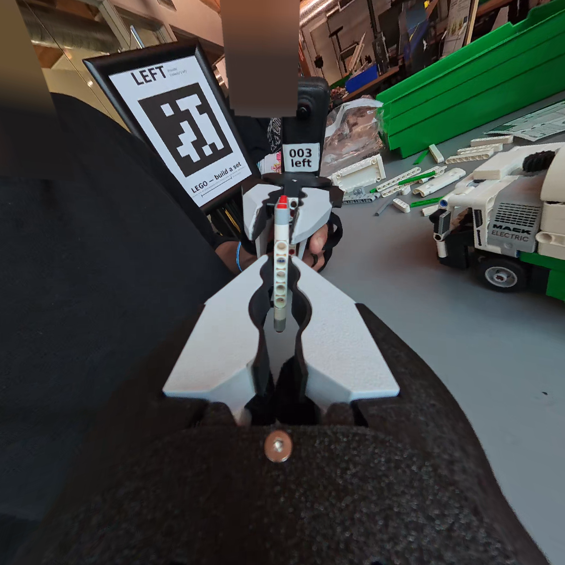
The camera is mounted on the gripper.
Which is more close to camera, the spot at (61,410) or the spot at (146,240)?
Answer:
spot at (61,410)
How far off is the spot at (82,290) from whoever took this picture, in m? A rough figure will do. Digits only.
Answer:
0.20
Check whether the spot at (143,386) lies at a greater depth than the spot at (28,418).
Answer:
no
